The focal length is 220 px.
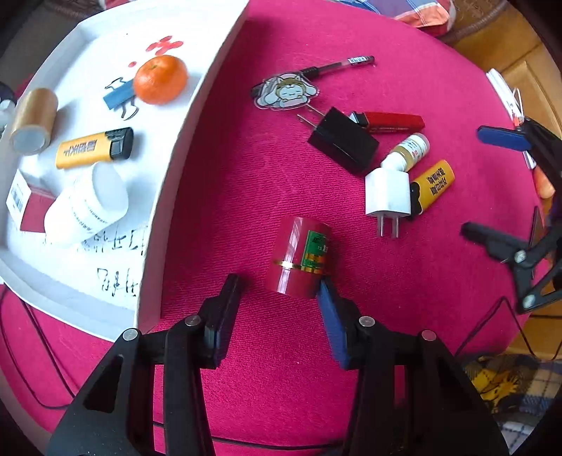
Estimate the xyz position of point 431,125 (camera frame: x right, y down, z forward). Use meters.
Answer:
(0.159, -0.108, 0.163)

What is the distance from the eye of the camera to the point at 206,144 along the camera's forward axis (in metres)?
0.13

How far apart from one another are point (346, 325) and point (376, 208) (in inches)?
3.03

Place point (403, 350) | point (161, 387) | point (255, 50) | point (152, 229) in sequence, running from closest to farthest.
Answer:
point (403, 350) → point (152, 229) → point (161, 387) → point (255, 50)

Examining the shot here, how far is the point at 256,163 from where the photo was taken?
0.435 feet

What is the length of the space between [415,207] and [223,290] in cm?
14.0

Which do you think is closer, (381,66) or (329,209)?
(329,209)

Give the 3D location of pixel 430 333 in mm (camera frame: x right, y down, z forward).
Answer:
(61, 42, 63)

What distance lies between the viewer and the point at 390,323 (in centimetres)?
13.5

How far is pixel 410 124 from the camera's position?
141 mm

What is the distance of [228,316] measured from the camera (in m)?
0.09

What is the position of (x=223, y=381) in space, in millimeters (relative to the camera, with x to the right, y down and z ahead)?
(-37, 102, 115)

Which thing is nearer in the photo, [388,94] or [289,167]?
[289,167]

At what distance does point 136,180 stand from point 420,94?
28.4 cm

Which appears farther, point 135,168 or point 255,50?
point 255,50

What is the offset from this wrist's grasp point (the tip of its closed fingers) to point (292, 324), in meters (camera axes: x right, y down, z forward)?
(0.009, 0.025, -0.005)

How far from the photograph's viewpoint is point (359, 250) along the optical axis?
5.38 inches

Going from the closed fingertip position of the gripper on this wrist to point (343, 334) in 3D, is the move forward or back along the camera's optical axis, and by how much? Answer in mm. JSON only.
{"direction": "back", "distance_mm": 59}

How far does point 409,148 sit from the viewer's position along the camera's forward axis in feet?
0.43

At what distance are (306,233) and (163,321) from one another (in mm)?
103

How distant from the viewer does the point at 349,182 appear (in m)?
0.14

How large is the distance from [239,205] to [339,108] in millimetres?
110

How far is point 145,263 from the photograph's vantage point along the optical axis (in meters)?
0.08

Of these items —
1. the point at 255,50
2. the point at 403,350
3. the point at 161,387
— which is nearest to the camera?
the point at 403,350

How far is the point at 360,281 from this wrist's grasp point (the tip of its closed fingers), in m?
0.06

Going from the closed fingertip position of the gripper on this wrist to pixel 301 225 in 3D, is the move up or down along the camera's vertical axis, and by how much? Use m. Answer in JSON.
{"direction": "up", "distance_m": 0.037}
